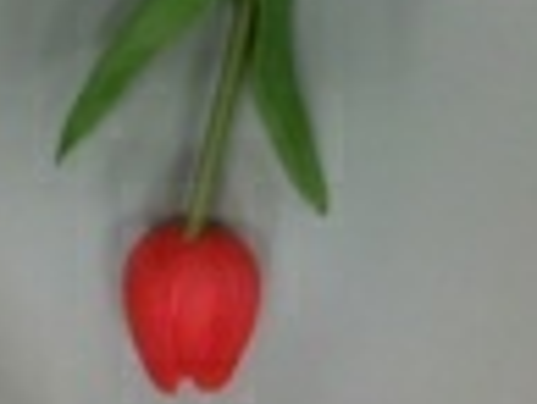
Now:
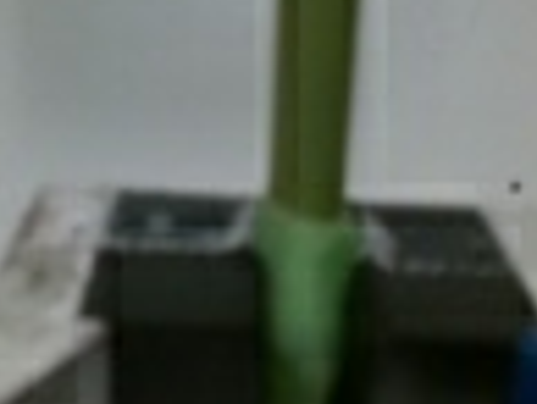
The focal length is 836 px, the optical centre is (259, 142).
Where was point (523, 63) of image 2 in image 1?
out of view
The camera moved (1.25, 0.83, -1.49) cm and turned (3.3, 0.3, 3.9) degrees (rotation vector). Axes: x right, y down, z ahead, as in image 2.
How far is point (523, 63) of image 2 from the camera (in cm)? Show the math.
Match in image 1: out of view, so can't triangulate
Depth ≈ 22.3 cm
